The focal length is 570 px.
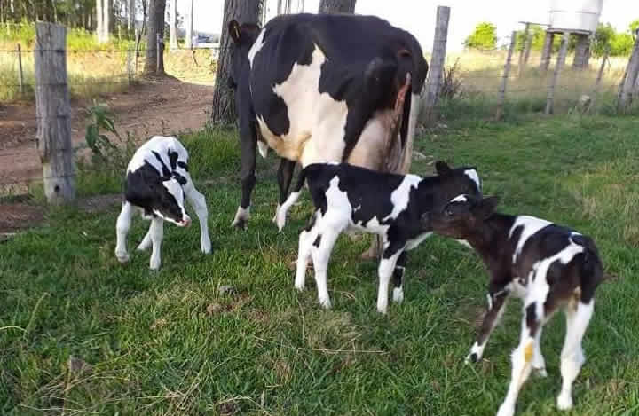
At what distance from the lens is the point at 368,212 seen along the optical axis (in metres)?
3.87

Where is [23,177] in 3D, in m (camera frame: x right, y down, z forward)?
(-3.91, -0.40, 7.49)

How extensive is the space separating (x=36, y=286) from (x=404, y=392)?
257cm

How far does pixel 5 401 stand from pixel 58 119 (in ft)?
11.0

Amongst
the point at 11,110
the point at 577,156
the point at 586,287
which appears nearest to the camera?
the point at 586,287

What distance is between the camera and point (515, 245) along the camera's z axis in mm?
3195

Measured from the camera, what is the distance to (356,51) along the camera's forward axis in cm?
445

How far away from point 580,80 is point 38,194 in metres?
17.9

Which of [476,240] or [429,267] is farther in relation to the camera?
[429,267]

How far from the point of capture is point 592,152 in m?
9.54

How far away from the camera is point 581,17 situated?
831 inches

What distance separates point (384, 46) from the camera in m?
4.43

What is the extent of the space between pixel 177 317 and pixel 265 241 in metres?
1.53

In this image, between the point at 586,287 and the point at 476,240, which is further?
the point at 476,240

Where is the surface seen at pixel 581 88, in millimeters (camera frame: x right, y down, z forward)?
(8390, -3833, 18141)

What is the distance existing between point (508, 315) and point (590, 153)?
6524mm

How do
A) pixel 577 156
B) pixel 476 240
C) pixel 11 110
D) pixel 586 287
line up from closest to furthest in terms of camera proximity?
pixel 586 287, pixel 476 240, pixel 577 156, pixel 11 110

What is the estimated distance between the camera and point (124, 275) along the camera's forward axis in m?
4.17

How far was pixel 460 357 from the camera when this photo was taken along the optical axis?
3385 millimetres

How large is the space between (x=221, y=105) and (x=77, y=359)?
5.84 meters

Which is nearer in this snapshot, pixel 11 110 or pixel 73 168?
pixel 73 168

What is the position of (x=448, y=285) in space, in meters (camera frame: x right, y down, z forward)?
(0.99, 0.59, 4.33)

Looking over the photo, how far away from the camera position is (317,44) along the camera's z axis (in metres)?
4.68
